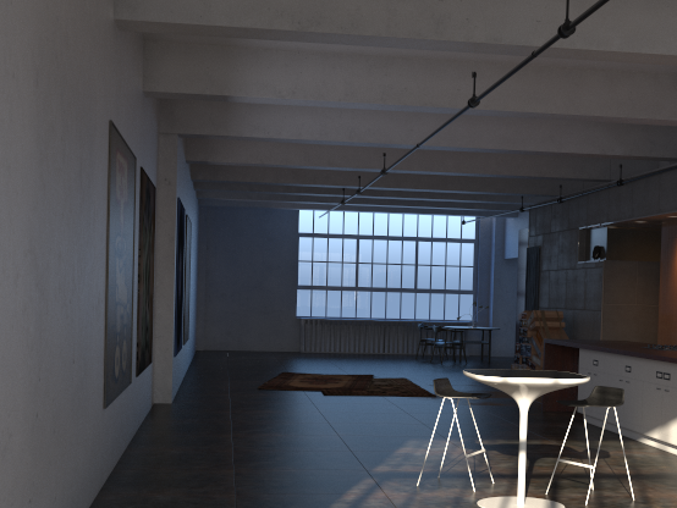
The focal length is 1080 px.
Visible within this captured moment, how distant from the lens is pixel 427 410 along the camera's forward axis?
13.8 m

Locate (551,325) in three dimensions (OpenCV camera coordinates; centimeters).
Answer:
(359, 120, 1803)

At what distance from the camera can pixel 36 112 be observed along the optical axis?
4.99m

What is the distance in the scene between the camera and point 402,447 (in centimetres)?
1041

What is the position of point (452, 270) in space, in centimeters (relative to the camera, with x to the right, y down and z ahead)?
(294, 43, 2779)

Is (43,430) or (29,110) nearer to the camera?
(29,110)

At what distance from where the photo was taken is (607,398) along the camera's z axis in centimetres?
806

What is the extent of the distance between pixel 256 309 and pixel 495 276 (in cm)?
611

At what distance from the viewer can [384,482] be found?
8388 millimetres

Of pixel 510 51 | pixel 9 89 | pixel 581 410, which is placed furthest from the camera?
pixel 581 410

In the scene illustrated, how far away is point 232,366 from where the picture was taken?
21.1 metres

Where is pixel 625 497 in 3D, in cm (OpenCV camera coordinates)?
(216, 183, 796)

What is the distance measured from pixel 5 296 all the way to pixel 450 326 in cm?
2159

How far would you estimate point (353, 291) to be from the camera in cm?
2751

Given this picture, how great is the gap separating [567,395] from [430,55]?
5302 mm

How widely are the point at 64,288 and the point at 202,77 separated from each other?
222 inches

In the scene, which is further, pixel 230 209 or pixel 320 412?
pixel 230 209

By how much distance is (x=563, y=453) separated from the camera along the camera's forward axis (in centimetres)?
1023

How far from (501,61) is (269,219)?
1615 centimetres

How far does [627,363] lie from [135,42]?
604cm

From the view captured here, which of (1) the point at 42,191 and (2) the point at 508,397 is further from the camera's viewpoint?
(2) the point at 508,397

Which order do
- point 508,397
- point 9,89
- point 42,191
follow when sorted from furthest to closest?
1. point 508,397
2. point 42,191
3. point 9,89

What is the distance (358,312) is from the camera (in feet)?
90.2
